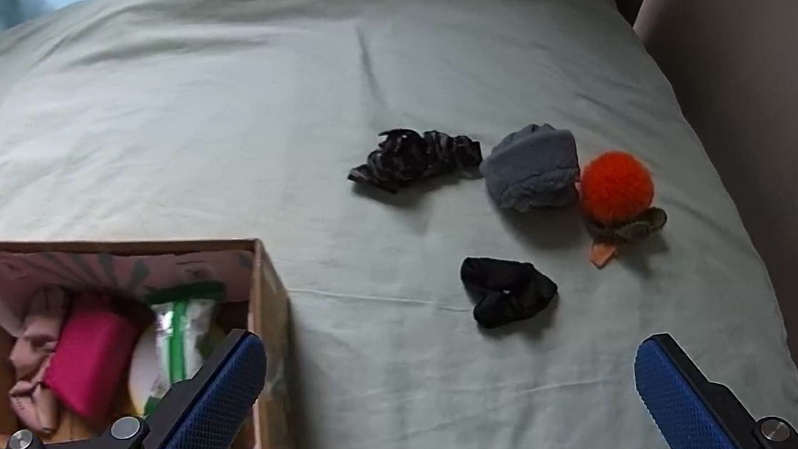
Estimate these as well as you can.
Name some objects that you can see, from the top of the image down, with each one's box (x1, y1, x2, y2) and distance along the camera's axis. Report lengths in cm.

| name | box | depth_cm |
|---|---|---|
| gray fabric hat | [481, 124, 580, 211] | 36.2 |
| black scrunchie | [348, 129, 482, 193] | 38.7 |
| orange pom-pom | [580, 151, 655, 226] | 37.0 |
| black scrunchie | [461, 258, 557, 329] | 34.2 |
| green and white packet | [146, 283, 224, 389] | 26.6 |

